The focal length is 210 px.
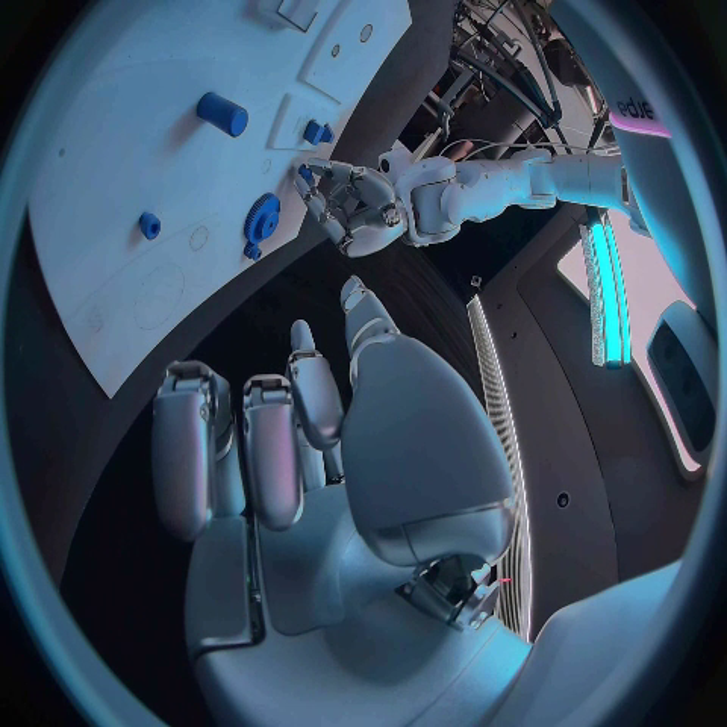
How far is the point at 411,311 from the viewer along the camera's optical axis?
1578 mm

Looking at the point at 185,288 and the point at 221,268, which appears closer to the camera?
the point at 185,288

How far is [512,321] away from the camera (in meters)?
2.220

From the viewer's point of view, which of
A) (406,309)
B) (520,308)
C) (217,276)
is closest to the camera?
(217,276)

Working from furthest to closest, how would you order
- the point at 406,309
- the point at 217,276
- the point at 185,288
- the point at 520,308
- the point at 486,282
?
the point at 486,282 → the point at 520,308 → the point at 406,309 → the point at 217,276 → the point at 185,288

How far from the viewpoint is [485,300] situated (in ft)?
9.202

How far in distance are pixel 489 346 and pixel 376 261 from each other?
191.2cm

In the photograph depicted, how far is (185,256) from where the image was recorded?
15.2 centimetres

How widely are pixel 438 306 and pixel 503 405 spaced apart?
3.747ft

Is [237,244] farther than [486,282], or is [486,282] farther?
[486,282]

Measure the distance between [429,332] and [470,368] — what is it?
2.770 ft

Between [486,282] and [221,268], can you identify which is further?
[486,282]

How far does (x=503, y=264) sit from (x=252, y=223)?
373.7cm

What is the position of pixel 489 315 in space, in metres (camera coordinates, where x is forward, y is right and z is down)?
(2.607, 1.949, -0.560)

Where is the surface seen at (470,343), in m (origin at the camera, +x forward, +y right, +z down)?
(2.476, 1.501, -0.215)

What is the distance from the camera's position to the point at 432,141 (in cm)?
112.2

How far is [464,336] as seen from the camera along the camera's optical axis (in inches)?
93.12

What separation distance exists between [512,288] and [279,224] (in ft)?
10.793

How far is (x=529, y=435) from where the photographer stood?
1495 millimetres

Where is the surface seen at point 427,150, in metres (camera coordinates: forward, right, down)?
(1.205, 0.547, -1.329)

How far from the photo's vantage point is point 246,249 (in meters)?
0.245

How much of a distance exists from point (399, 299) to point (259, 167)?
4.690 feet

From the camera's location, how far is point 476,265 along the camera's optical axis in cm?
276.5
